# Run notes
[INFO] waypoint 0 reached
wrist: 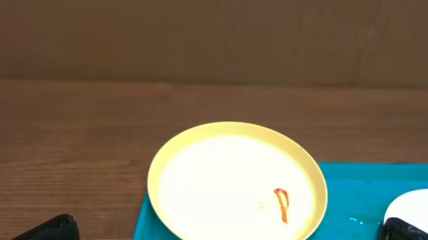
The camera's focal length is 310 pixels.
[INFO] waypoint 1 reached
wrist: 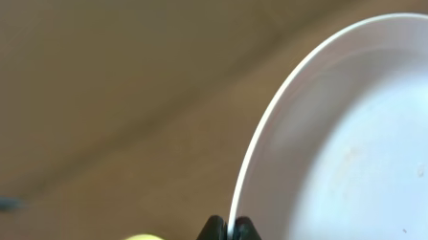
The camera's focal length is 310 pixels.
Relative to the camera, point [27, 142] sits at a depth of 60.7 centimetres.
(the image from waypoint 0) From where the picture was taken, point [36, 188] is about 35.0 centimetres away.
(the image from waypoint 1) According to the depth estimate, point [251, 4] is 42.8 centimetres from the camera.
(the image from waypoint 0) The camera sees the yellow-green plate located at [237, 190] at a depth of 33.9 centimetres.
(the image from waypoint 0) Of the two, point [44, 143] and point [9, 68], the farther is point [9, 68].
